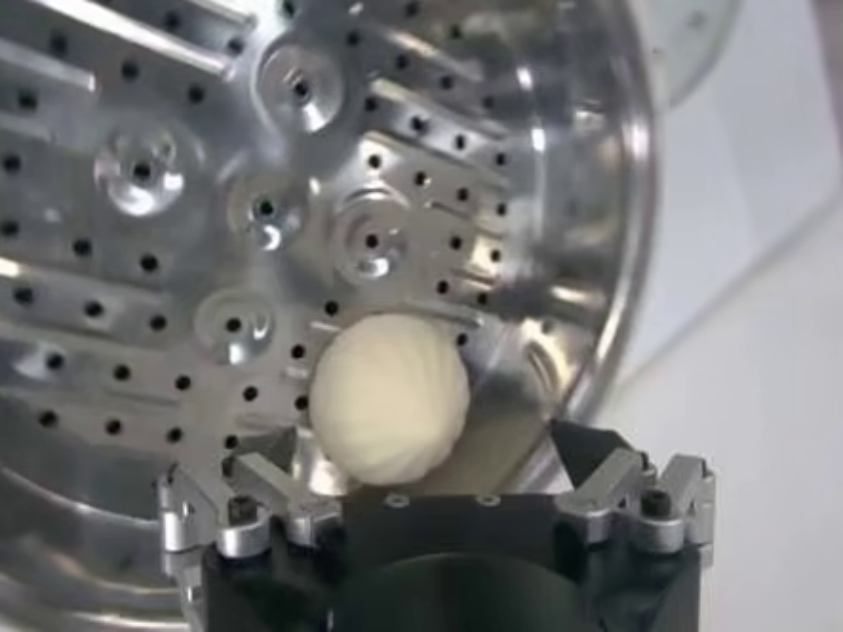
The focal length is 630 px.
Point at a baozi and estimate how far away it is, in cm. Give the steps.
Position in the image: (389, 398)
Edges: (390, 315), (390, 484)
Span in pixels = 484 − 315 = 169 px
Physical span ≈ 7.6 cm
Depth = focal length × physical span / span in pixels = 630 × 7.6 / 169 = 28.3 cm
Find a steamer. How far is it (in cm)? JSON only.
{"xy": [585, 160], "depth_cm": 28.5}
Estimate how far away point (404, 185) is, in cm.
29.2
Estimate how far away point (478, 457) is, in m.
0.294
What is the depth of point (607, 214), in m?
0.283
